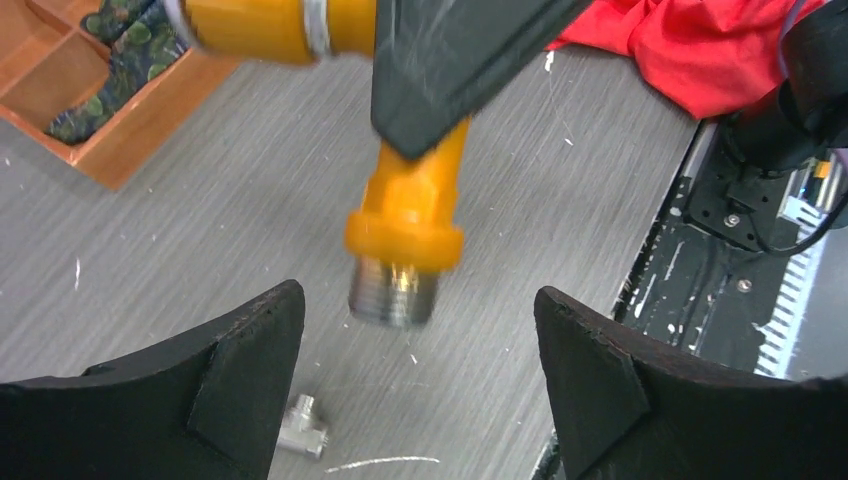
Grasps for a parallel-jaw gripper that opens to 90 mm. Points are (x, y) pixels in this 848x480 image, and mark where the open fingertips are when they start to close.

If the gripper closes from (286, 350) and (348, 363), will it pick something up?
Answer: No

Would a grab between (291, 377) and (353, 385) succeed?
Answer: No

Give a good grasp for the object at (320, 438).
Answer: [[280, 418], [345, 428]]

